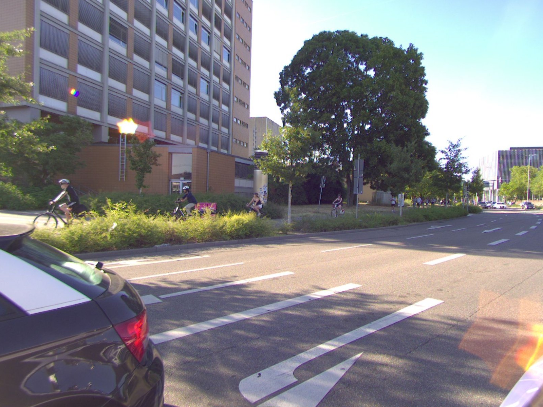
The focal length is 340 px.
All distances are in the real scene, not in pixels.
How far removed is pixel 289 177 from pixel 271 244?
4219 mm

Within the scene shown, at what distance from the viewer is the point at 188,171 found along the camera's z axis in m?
30.2

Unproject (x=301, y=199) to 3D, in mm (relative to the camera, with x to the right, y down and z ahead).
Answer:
(3816, -455, 42142)

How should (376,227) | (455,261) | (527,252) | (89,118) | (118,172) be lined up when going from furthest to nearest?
(89,118) → (118,172) → (376,227) → (527,252) → (455,261)

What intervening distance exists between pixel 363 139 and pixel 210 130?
2697cm

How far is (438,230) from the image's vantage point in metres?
17.5

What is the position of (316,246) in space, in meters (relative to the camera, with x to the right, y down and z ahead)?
(1.44, 1.35, 10.89)

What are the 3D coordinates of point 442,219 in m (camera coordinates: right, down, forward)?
(13.65, 1.21, 26.90)

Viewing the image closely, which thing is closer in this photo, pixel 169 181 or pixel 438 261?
pixel 438 261

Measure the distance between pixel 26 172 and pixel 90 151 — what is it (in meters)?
5.12

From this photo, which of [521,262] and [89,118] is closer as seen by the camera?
[521,262]

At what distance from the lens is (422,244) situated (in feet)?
38.7

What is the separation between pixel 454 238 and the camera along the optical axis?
13.9 metres

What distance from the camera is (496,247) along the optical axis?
11109 mm

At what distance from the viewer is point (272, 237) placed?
12973mm

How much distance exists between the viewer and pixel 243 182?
114 feet

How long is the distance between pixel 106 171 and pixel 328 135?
72.7 feet

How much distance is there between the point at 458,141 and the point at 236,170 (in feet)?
68.9

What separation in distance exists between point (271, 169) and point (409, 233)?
728cm

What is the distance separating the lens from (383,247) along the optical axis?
11.1 m

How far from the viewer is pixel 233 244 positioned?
36.3 feet

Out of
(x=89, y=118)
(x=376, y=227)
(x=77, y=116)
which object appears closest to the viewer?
(x=376, y=227)
